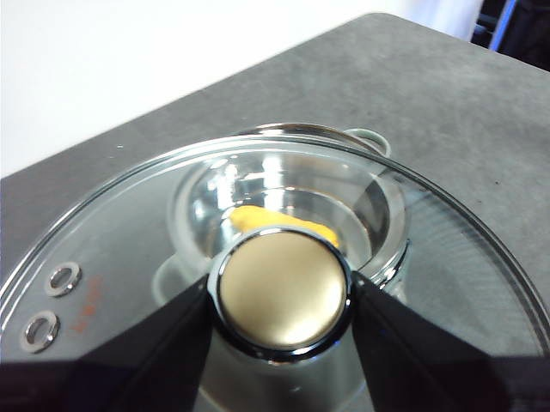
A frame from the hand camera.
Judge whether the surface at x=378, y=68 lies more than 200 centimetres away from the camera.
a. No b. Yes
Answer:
a
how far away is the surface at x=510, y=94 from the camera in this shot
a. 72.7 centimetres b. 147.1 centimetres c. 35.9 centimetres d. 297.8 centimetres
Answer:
a
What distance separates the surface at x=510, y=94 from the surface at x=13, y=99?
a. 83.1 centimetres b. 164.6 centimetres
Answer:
a
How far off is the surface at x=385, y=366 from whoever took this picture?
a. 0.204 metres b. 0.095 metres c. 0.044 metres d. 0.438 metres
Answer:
b
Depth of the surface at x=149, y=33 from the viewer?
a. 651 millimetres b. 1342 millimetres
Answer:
a
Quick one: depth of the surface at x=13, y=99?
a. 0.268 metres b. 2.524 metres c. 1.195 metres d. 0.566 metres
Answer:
d
